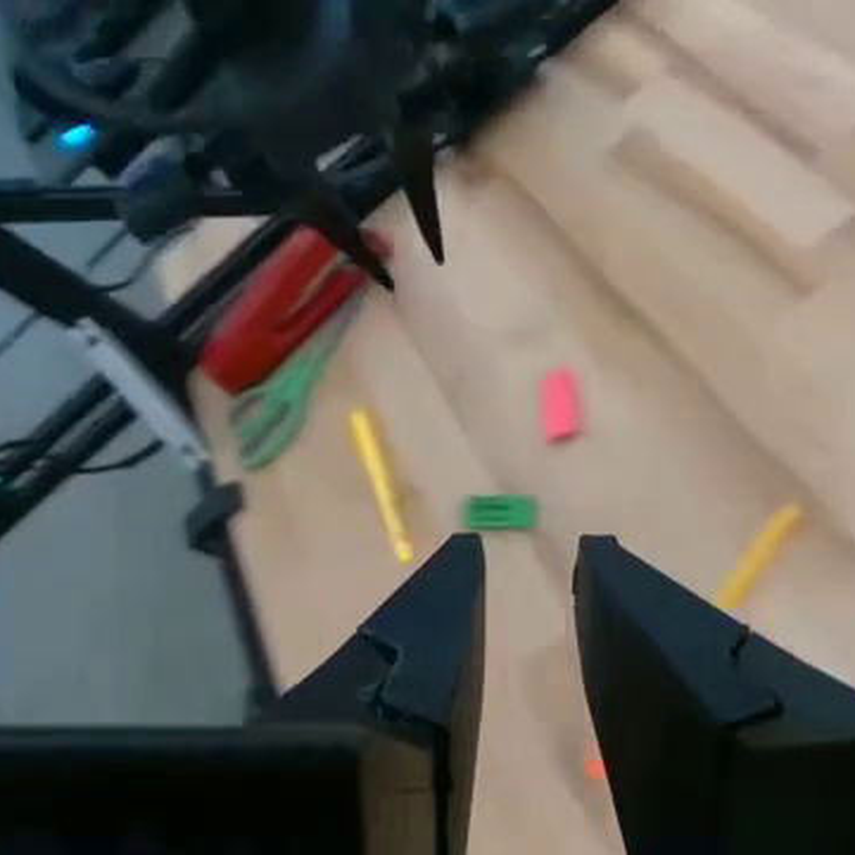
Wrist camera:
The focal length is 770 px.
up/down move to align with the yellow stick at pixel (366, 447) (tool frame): down 14.6 cm
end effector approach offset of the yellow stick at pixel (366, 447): 41.4 cm
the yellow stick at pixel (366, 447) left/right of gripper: left
